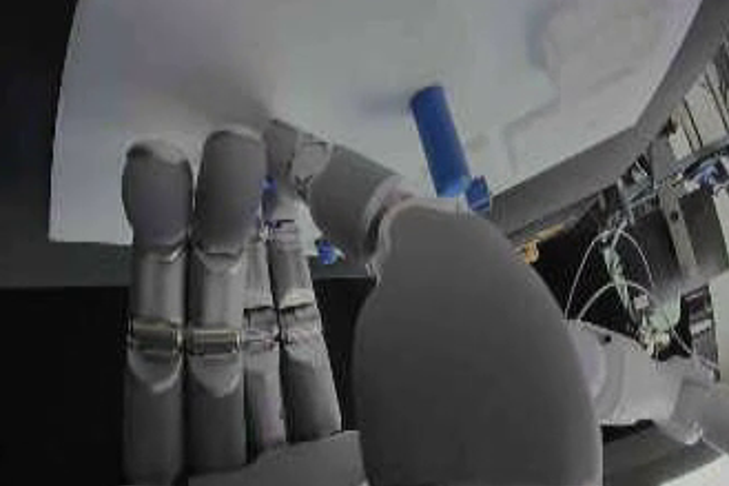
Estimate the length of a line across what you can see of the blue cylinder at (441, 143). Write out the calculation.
Physical size ≈ 4.0 cm
Edges: (426, 89), (456, 194)
Size in the image = √((456 − 426)² + (194 − 89)²) = 109 px
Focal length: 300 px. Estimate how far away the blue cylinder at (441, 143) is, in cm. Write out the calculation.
Distance = focal length × physical size ÷ size in the image = 300 × 4.0 ÷ 109 = 11.0 cm
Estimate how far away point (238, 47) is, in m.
0.09
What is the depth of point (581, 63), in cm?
12.8
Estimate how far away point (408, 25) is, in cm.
9.7
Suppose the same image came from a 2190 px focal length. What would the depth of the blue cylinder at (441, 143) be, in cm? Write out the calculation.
Distance = focal length × physical size ÷ size in the image = 2190 × 4.0 ÷ 109 = 80.4 cm
